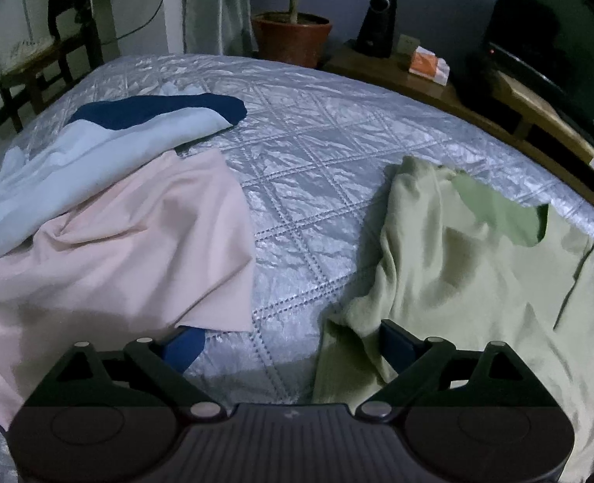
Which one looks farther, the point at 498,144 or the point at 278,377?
the point at 498,144

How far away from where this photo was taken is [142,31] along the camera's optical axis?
28.15 inches

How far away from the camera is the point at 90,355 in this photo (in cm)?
7.1

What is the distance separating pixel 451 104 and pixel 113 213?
33.85 inches

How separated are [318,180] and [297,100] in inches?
5.13

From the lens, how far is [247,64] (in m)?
0.353

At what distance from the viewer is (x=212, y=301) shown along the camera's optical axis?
0.148 m

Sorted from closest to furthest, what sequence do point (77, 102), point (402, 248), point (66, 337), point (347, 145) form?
point (66, 337), point (402, 248), point (347, 145), point (77, 102)

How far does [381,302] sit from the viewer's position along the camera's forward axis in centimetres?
15.3

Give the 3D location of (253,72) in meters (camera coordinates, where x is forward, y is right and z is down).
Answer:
(0.334, -0.057, -0.225)

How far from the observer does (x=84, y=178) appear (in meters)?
0.150

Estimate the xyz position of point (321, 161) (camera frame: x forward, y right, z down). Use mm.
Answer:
(242, 21, -69)

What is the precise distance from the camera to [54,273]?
128 millimetres

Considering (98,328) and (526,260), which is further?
(526,260)

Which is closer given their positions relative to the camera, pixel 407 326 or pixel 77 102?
pixel 407 326

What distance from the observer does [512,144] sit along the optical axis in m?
0.658

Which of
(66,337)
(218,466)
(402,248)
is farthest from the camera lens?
(402,248)

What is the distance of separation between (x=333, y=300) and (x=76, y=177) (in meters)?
0.186

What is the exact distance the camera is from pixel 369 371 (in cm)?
14.3

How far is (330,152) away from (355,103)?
10.4 cm

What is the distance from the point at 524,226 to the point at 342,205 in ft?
0.649

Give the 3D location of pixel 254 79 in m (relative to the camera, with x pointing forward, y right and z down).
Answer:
(0.321, -0.053, -0.206)

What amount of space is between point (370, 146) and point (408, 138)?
0.171 ft
